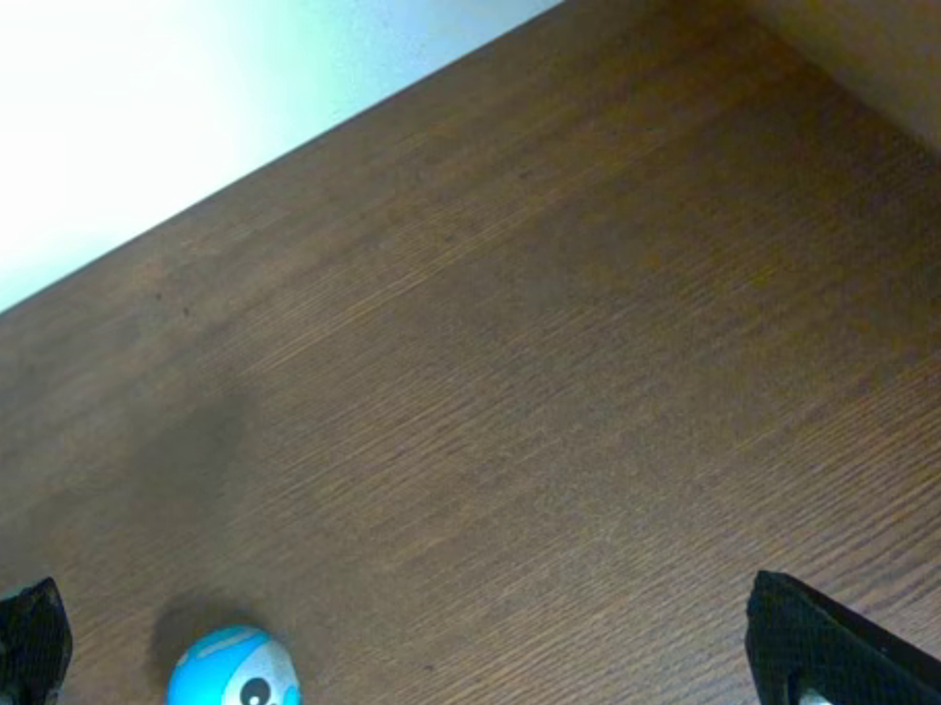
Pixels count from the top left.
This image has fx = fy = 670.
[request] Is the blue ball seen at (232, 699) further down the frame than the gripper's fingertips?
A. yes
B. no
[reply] A. yes
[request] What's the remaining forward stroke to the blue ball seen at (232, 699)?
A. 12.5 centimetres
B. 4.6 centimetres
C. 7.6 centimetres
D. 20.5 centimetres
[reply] A. 12.5 centimetres
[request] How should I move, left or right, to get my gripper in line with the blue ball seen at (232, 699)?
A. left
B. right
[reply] A. left
